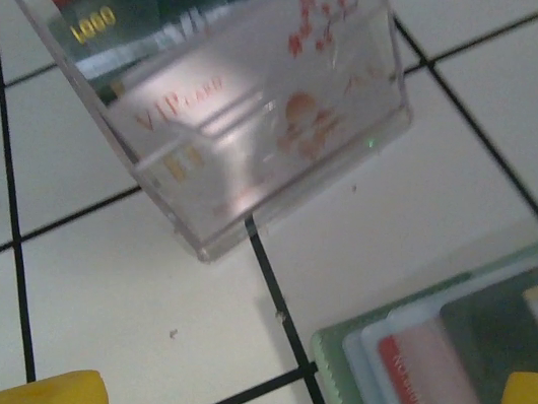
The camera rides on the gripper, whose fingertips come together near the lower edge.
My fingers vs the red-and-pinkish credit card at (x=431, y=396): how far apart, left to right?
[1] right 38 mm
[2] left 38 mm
1
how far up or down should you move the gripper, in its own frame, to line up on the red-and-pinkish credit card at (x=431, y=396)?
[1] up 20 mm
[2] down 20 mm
2
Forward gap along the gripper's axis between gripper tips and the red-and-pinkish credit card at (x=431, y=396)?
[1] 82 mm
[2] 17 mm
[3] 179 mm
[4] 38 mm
2
